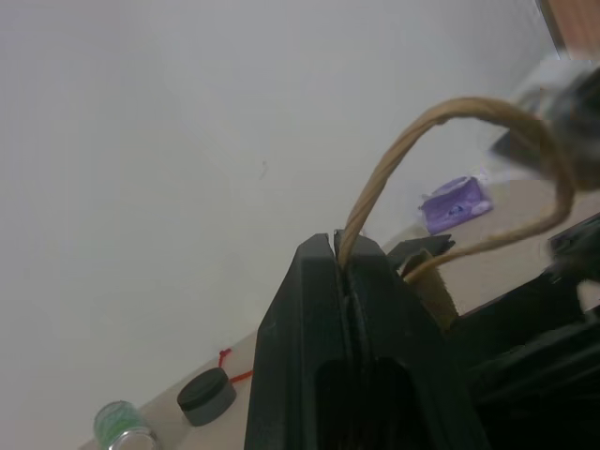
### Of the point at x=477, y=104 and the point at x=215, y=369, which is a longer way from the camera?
The point at x=215, y=369 is the farther one.

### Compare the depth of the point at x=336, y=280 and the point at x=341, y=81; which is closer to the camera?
The point at x=336, y=280, I think.

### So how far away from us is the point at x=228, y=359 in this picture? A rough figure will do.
The camera is 593 millimeters from the point at x=228, y=359.

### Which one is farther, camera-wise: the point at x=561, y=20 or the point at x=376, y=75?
It would be the point at x=561, y=20.

